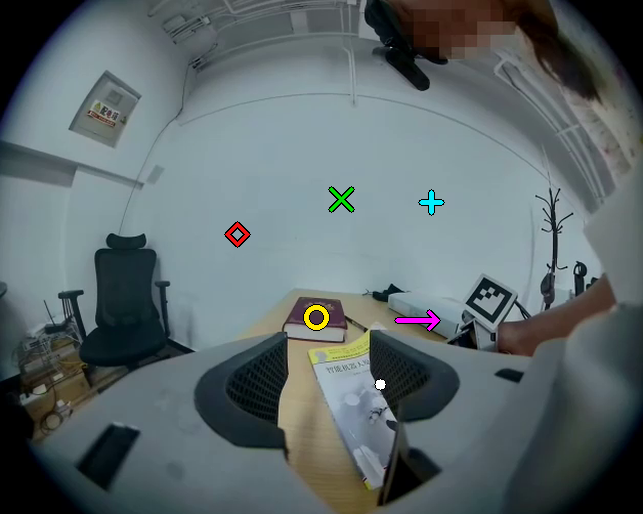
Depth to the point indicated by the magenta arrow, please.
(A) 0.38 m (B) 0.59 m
(A) 0.38 m
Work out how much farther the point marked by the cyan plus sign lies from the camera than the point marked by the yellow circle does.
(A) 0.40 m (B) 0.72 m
(A) 0.40 m
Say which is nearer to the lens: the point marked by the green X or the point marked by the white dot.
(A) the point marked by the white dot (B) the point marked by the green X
(A) the point marked by the white dot
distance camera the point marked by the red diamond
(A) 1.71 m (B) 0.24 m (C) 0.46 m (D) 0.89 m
(D) 0.89 m
